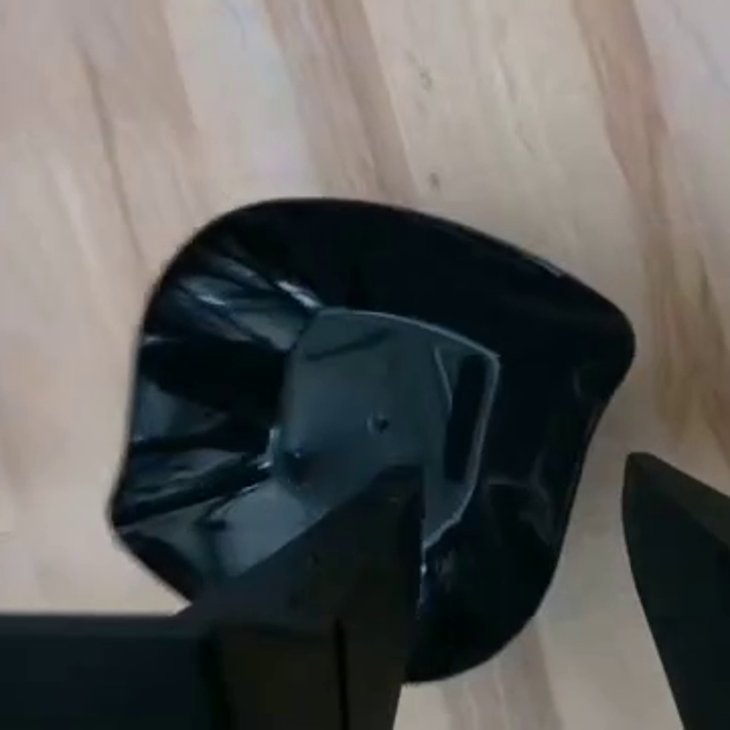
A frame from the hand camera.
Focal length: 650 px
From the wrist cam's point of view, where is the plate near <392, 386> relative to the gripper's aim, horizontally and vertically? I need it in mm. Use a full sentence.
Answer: You point straight at the plate near <392, 386> after moving 21 mm to the left and 15 mm up.
